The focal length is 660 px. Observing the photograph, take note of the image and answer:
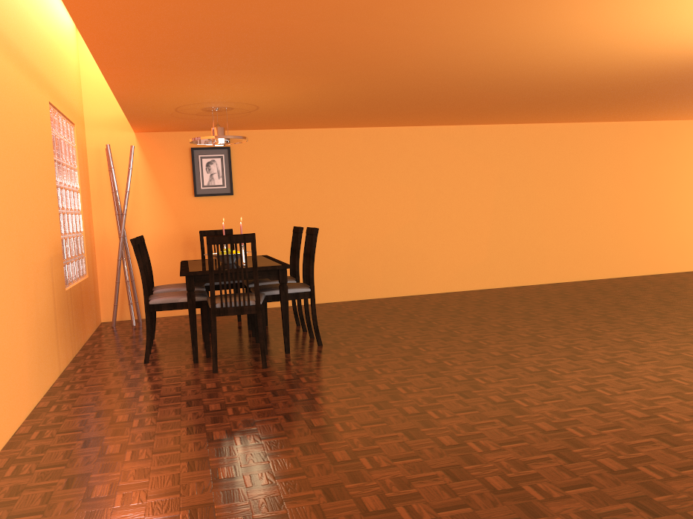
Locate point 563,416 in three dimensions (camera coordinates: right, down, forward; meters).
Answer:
(0.91, 0.65, 2.74)

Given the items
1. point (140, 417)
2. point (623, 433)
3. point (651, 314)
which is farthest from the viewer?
point (651, 314)

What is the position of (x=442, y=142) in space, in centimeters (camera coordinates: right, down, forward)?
(98, -119, 674)

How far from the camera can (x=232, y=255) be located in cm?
381

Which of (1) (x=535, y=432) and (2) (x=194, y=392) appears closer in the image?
(1) (x=535, y=432)

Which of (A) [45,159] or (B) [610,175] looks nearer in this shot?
(A) [45,159]

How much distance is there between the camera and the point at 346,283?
21.6ft

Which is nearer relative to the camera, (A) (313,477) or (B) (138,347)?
(A) (313,477)

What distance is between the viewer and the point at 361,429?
2.71m

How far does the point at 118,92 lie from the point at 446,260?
3800mm

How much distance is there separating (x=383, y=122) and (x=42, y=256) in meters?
3.50

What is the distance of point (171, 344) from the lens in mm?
4803

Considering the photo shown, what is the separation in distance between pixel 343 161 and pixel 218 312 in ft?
9.97

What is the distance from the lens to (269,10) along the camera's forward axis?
104 inches

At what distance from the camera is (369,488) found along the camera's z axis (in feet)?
6.97

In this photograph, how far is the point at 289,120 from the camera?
19.0 ft

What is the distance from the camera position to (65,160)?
4840 millimetres

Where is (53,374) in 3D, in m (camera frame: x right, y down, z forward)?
(-1.70, 0.67, 3.82)

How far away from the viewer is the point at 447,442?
8.23ft

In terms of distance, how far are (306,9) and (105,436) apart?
6.43 feet

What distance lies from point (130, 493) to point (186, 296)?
2126mm

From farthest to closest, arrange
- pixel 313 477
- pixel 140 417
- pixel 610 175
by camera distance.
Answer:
pixel 610 175
pixel 140 417
pixel 313 477

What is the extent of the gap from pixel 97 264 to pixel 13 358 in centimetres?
314
